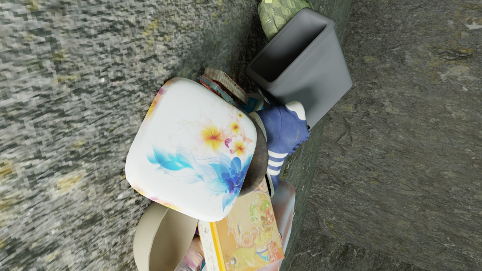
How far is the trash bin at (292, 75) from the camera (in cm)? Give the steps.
Opposite edges: (333, 20), (265, 91)
Physical span across the view: about 22.2 cm
Span in pixels = sqrt((333 - 265)^2 + (91 - 20)^2) = 98 px
Focal length: about 350 px
Depth = focal length * physical span / span in pixels = 350 * 22.2 / 98 = 79.3 cm
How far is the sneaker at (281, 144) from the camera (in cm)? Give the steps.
Opposite edges: (251, 112), (272, 196)
Physical span across the view: about 18.4 cm
Span in pixels = sqrt((272 - 251)^2 + (196 - 112)^2) = 87 px
Depth = focal length * physical span / span in pixels = 350 * 18.4 / 87 = 74.0 cm
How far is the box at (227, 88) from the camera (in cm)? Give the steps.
Opposite edges: (203, 72), (248, 99)
Physical span across the view: about 10.1 cm
Span in pixels = sqrt((248 - 203)^2 + (99 - 72)^2) = 52 px
Depth = focal length * physical span / span in pixels = 350 * 10.1 / 52 = 68.0 cm
